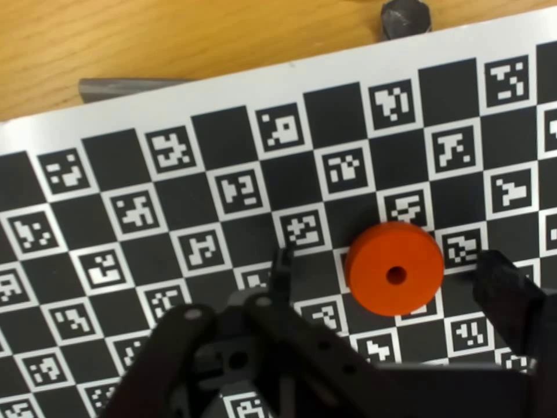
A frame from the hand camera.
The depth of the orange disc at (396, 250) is 0.153 meters.
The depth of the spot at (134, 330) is 0.181 meters.
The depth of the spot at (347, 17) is 0.158 meters.
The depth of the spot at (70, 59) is 0.169 meters.
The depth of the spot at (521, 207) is 0.156 meters.
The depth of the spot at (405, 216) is 0.160 meters.
